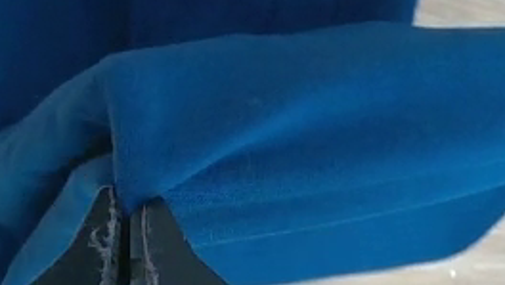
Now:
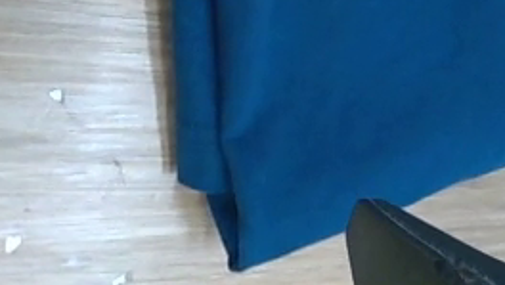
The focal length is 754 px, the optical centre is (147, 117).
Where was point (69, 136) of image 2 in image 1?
out of view
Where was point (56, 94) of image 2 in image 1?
out of view
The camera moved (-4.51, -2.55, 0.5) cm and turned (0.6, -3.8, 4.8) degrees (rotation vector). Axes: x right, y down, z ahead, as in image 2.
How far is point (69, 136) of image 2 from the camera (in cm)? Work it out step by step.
Match in image 1: out of view, so can't triangulate
Estimated depth ≈ 26.0 cm
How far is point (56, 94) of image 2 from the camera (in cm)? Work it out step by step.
Match in image 1: out of view, so can't triangulate
Estimated depth ≈ 25.4 cm
